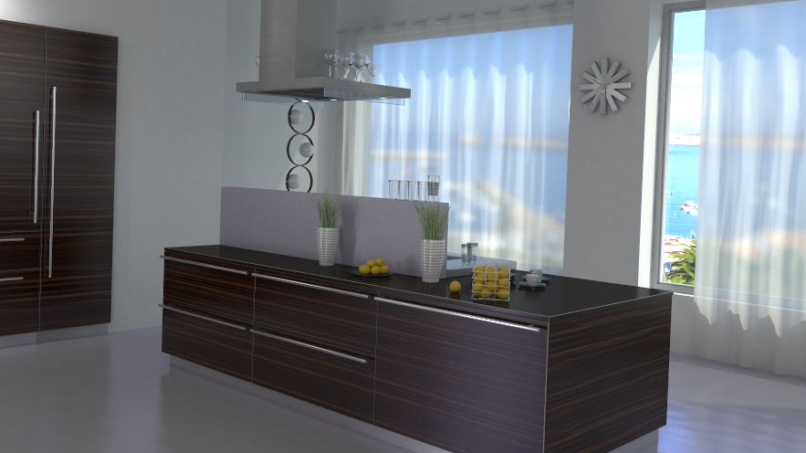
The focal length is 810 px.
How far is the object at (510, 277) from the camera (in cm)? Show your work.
Edge pixels: (471, 277), (516, 277)
Physical size ~ 26.3 cm
Size in pixels = 516 - 471 = 45 px
Distance = focal length * physical size / size in pixels = 810 * 26.3 / 45 = 473.4 cm
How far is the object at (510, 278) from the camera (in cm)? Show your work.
Edge pixels: (471, 278), (516, 278)
Physical size ~ 26.4 cm
Size in pixels = 516 - 471 = 45 px
Distance = focal length * physical size / size in pixels = 810 * 26.4 / 45 = 475.2 cm
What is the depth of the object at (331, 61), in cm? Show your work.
Edge pixels: (329, 49), (329, 77)
Physical size ~ 20.2 cm
Size in pixels = 77 - 49 = 28 px
Distance = focal length * physical size / size in pixels = 810 * 20.2 / 28 = 584.4 cm
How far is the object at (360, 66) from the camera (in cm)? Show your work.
Edge pixels: (363, 53), (358, 81)
Physical size ~ 20.6 cm
Size in pixels = sqrt((363 - 358)**2 + (81 - 53)**2) = 28 px
Distance = focal length * physical size / size in pixels = 810 * 20.6 / 28 = 595.9 cm
